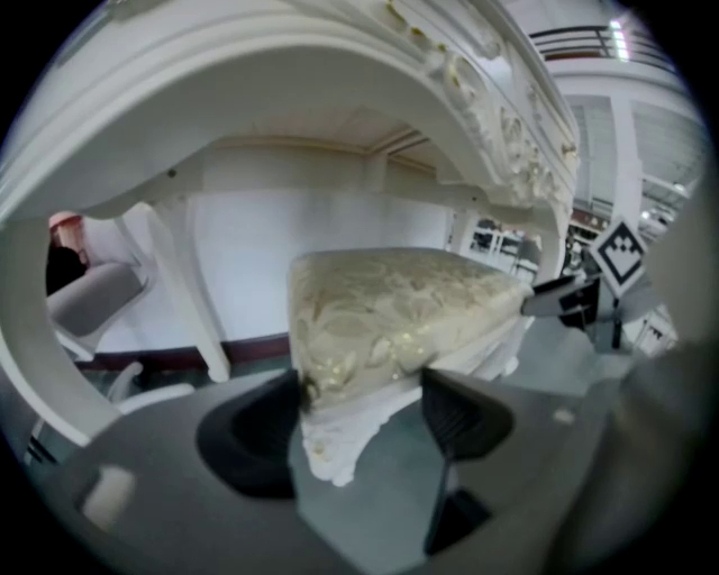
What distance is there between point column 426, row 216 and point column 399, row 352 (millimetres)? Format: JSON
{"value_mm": 591}

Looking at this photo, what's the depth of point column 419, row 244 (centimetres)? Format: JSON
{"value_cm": 60.2}

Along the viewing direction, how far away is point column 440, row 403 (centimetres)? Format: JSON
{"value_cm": 6.7}

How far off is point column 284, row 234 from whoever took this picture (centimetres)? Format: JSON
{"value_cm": 40.8}

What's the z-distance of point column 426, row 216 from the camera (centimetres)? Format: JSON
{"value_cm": 55.0}

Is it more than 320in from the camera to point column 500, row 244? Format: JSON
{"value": false}

